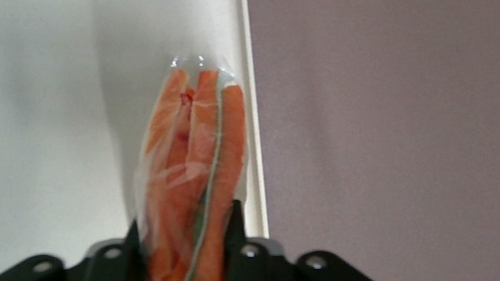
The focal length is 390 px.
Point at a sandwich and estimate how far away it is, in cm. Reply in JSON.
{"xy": [192, 175], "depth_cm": 14.3}
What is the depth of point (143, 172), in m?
0.150
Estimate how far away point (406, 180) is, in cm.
25.1
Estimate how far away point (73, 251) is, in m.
0.231
